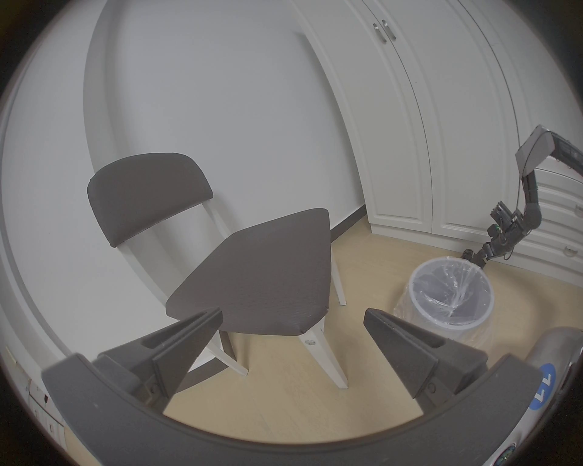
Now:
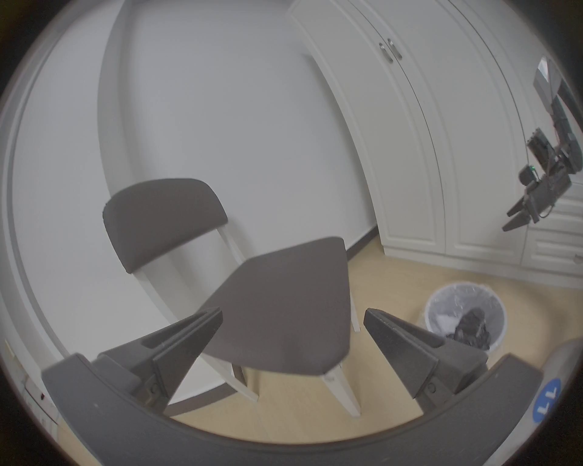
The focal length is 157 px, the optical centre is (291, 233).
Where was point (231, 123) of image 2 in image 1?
[217, 98]
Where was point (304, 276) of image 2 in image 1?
[287, 243]
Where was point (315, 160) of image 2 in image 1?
[303, 137]
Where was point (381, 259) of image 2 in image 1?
[368, 237]
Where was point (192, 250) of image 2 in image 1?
[177, 226]
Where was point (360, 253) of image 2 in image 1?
[348, 231]
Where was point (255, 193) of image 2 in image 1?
[241, 168]
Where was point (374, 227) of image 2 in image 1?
[362, 206]
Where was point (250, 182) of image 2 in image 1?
[236, 157]
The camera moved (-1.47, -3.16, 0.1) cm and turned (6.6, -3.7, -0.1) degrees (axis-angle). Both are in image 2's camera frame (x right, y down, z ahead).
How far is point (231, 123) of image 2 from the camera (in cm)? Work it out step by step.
In image 1: (217, 98)
Lens distortion: too large to triangulate
Depth ~ 64.9 cm
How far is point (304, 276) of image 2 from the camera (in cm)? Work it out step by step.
In image 1: (287, 243)
Lens distortion: small
Without the rotation = (287, 243) rotated by (-6.6, 3.7, 0.1) degrees = (297, 261)
Shift in y = 261 - 276 = -15 px
Pixels from centre = 261 - 233 = 28 px
Depth = (focal length * move down - pixels from centre * move ahead) / shift = (157 * (-3.16) - 28 * 0.1) / (-15) = (-496.12 - 2.8) / (-15) = -498.92 / (-15) = 33.3 cm
